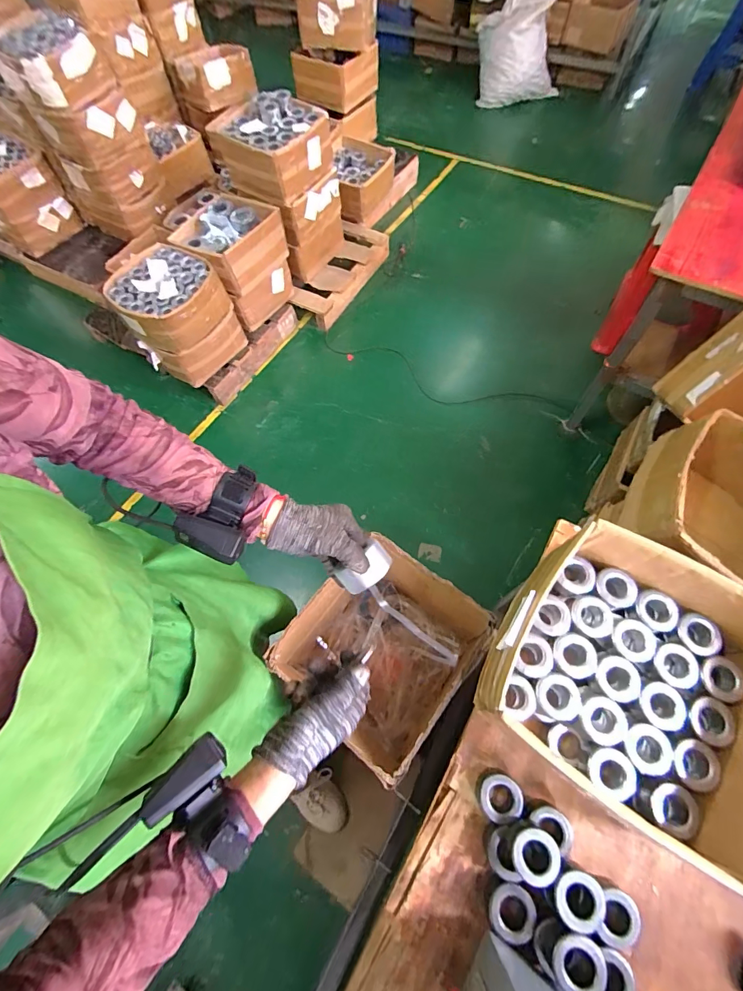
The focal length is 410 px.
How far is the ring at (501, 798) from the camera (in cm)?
59.4
